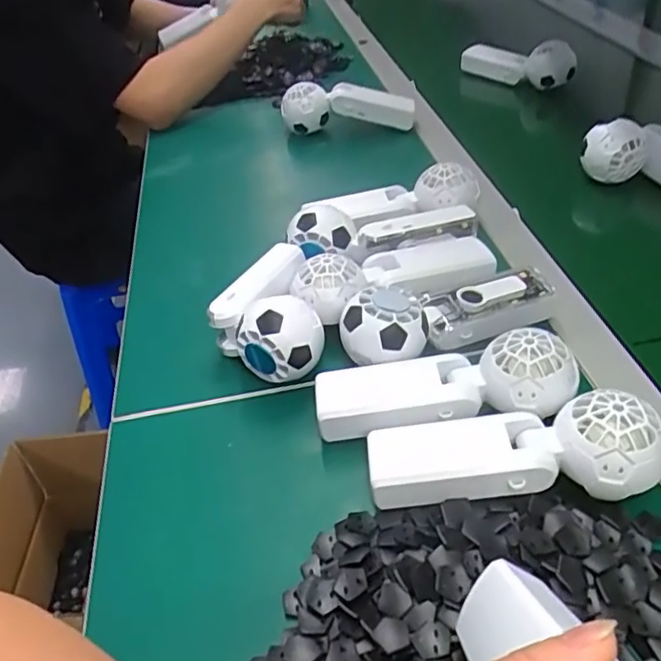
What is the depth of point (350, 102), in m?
0.75
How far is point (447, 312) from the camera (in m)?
0.43
